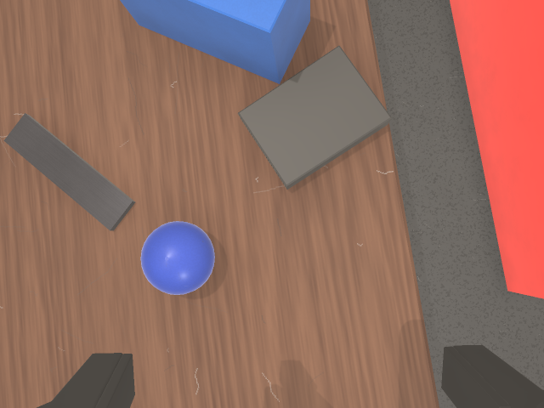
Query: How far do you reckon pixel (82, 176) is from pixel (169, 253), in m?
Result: 0.09m
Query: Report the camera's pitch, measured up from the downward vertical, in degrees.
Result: 7 deg
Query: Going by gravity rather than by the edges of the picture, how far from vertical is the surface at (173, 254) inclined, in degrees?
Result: 79 deg
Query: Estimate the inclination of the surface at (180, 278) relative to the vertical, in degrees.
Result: 53 deg
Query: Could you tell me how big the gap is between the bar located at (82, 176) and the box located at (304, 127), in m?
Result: 0.08m
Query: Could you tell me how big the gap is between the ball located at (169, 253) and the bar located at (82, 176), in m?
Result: 0.03m
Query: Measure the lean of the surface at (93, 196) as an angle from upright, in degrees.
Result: 90 deg
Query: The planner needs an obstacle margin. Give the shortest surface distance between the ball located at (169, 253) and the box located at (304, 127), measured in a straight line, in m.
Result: 0.05m
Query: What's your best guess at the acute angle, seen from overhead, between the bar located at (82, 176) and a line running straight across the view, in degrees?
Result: 38 deg
